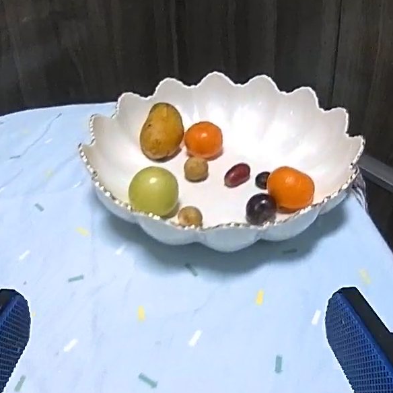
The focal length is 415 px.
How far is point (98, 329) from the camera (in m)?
0.31
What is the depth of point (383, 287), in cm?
31.1
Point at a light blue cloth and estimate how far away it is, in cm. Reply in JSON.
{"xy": [104, 318], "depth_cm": 31.6}
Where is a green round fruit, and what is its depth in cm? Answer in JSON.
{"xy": [153, 190], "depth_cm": 38.2}
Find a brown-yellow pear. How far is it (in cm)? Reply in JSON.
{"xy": [161, 133], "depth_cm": 46.6}
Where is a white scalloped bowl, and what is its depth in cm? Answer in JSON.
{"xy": [278, 116], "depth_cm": 49.2}
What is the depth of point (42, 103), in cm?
71.8
